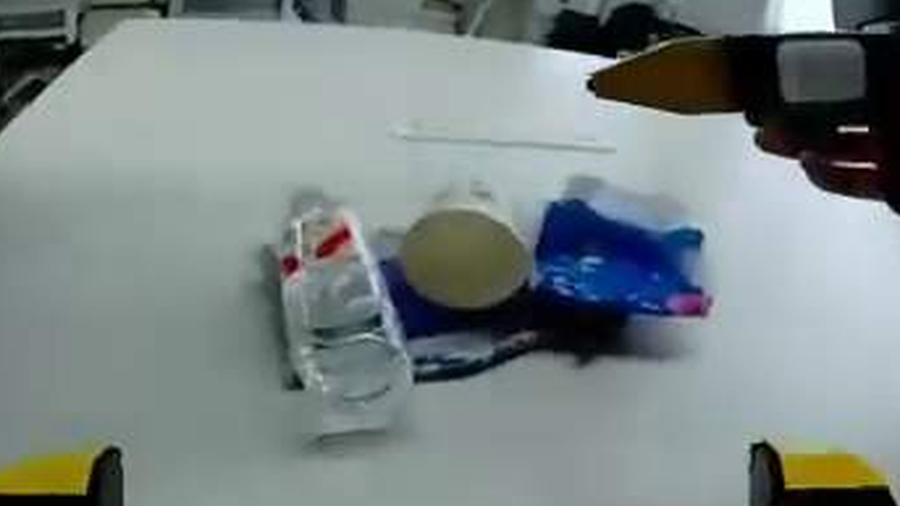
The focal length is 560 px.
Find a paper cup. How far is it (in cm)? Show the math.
Location: (465, 255)
Edge pixels: (424, 298), (511, 211)
Span in the image = sqrt((511 - 424)**2 + (298 - 211)**2) = 123 px
Physical span ~ 7.4 cm
Depth = focal length * physical span / span in the image = 560 * 7.4 / 123 = 33.7 cm
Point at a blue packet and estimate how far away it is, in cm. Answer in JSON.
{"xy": [623, 260], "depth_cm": 36.5}
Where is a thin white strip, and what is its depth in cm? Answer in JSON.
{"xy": [484, 135], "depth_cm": 64.7}
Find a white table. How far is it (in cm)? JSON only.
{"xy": [129, 176], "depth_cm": 43.7}
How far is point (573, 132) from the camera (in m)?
0.716
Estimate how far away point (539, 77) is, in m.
0.967
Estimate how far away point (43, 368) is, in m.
0.247
